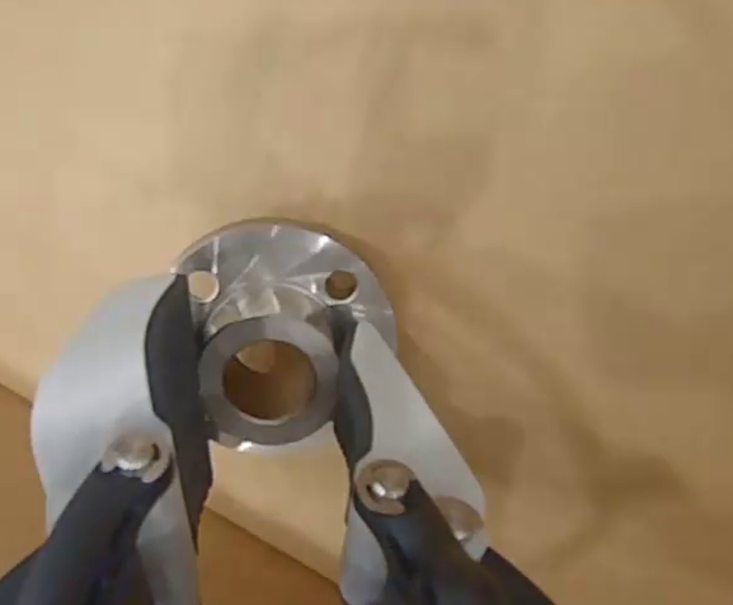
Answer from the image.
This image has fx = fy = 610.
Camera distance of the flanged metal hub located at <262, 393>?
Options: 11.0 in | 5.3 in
5.3 in

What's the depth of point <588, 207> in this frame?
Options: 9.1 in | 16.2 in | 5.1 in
5.1 in

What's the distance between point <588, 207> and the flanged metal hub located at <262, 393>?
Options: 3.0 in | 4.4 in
3.0 in

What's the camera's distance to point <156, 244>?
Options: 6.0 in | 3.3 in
6.0 in

